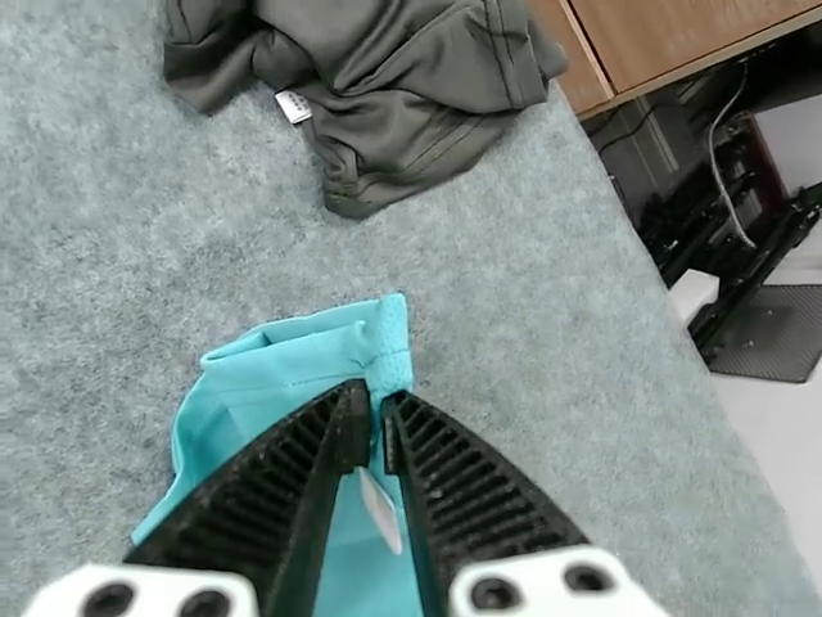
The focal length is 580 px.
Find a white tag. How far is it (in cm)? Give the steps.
Location: (296, 108)
Endpoints: (285, 90), (304, 120)
Size in the image = √((304 − 285)² + (120 − 90)²) = 36 px
True size ≈ 1.6 cm
Distance from the camera = focal length × true size / size in the image = 580 × 1.6 / 36 = 25.8 cm
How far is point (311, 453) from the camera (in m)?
0.110
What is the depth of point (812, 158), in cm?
109.5
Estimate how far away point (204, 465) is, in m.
0.240
